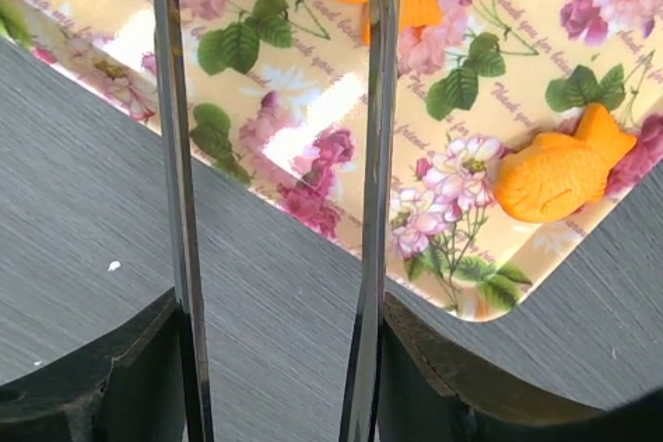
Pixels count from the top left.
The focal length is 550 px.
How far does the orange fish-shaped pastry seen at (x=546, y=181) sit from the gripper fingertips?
roughly 0.132 m
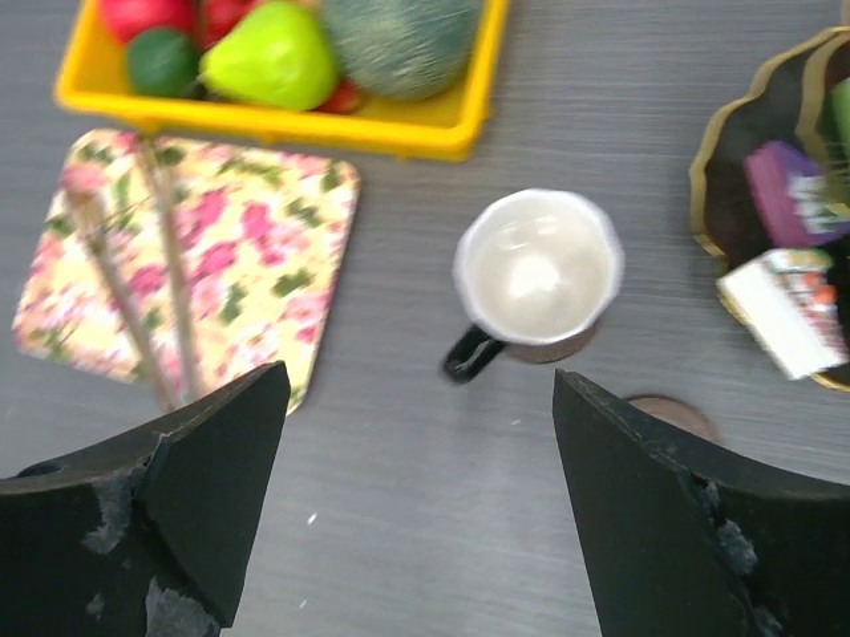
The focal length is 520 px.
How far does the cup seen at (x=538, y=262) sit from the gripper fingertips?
roughly 0.173 m
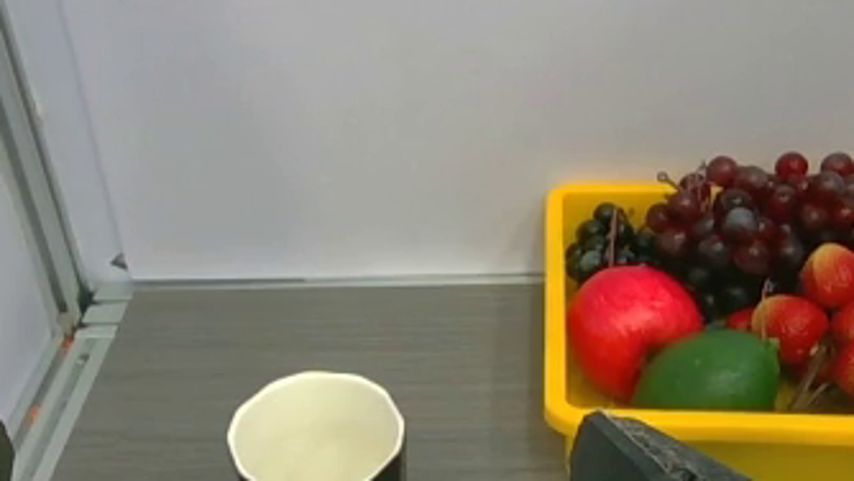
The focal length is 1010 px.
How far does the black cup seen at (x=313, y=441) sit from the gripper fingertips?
roughly 0.364 m
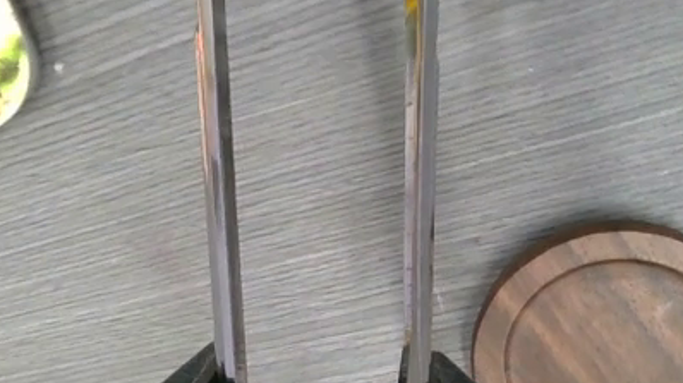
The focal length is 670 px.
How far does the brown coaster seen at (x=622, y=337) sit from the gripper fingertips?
roughly 0.111 m
